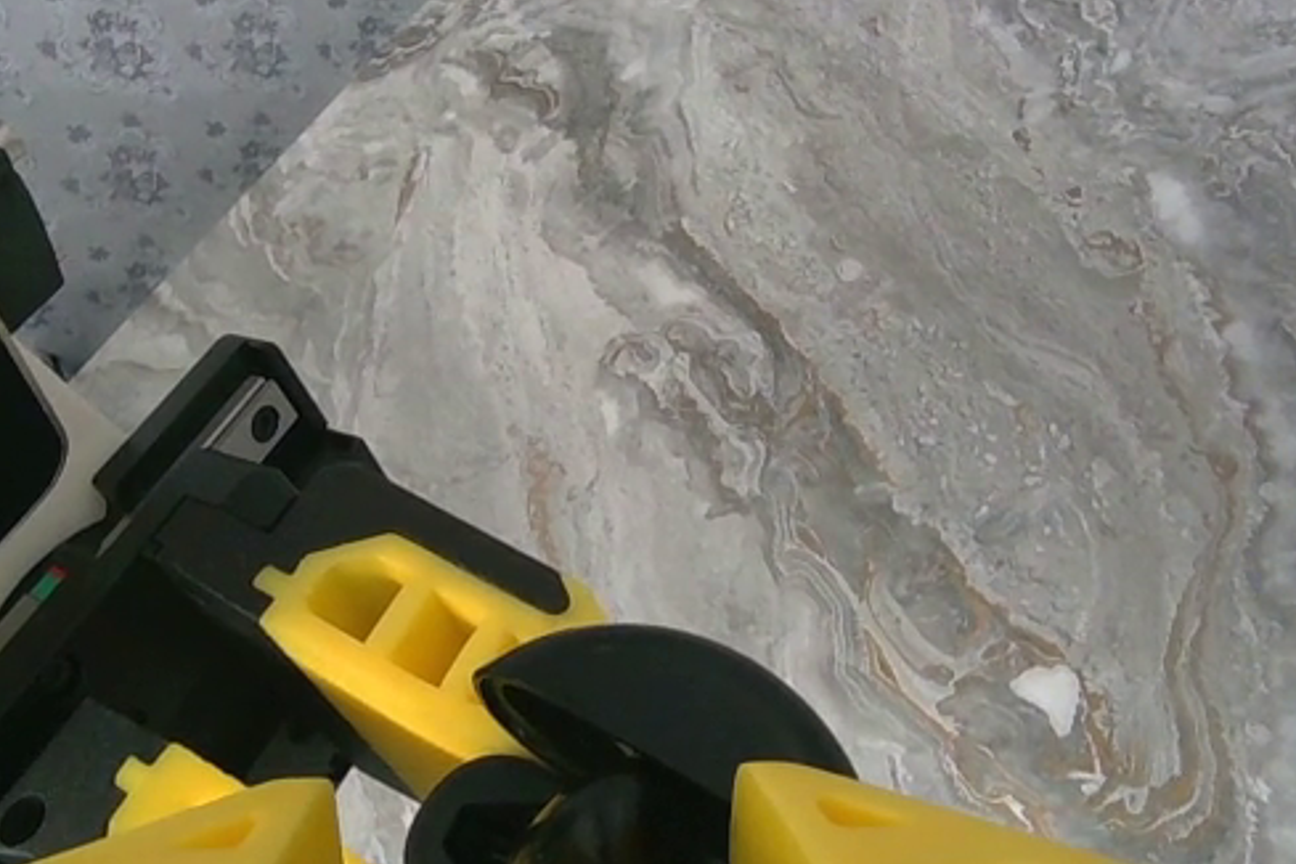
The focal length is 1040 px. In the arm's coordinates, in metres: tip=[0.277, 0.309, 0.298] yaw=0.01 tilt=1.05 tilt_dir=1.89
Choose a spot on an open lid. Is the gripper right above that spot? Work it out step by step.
Open lid: at (666, 703)
Spot straight below the gripper: (579, 830)
Error right in the picture: about 0.010 m
Error up in the picture: about 0.012 m
Picture right, in the arm's axes = (cos(yaw), sin(yaw)) = (cos(0.01), sin(0.01)) = (1.000, 0.010)
Picture up, in the arm's axes = (-sin(yaw), cos(yaw)) = (-0.010, 1.000)
Move = error right * picture right + error up * picture up = 0.010 * (1.000, 0.010) + 0.012 * (-0.010, 1.000) = (0.010, 0.012) m
Target = tip + move = (0.277, 0.309) + (0.010, 0.012) = (0.287, 0.321) m
Length of the move = sqrt(0.010^2 + 0.012^2) = 0.016 m
Lined up (within 0.02 m)? 0.016 < 0.02, so yes
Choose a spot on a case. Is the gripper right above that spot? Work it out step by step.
Case: at (462, 836)
Spot straight below the gripper: (579, 830)
Error right in the picture: about -0.017 m
Error up in the picture: about 0.002 m
Picture right, in the arm's axes = (cos(yaw), sin(yaw)) = (cos(0.01), sin(0.01)) = (1.000, 0.010)
Picture up, in the arm's axes = (-sin(yaw), cos(yaw)) = (-0.010, 1.000)
Move = error right * picture right + error up * picture up = -0.017 * (1.000, 0.010) + 0.002 * (-0.010, 1.000) = (-0.017, 0.002) m
Target = tip + move = (0.277, 0.309) + (-0.017, 0.002) = (0.260, 0.311) m
Length of the move = sqrt((-0.017)^2 + 0.002^2) = 0.017 m
Lined up (within 0.02 m)? 0.017 < 0.02, so yes
